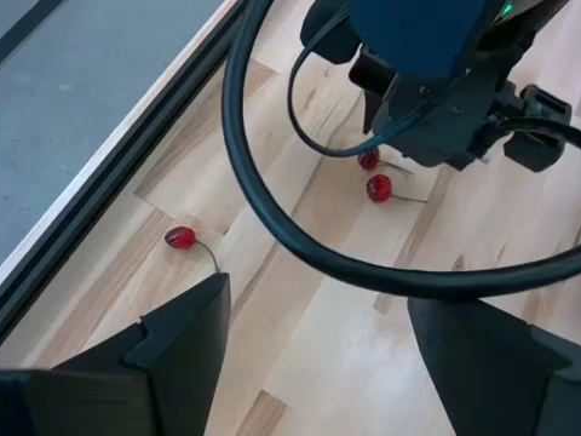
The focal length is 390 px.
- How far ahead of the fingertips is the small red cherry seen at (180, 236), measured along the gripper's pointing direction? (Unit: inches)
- 7.4 in in the pointing direction.
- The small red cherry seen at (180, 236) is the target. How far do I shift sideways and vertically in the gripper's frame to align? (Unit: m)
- The gripper should go 0.093 m left and 0.060 m down.
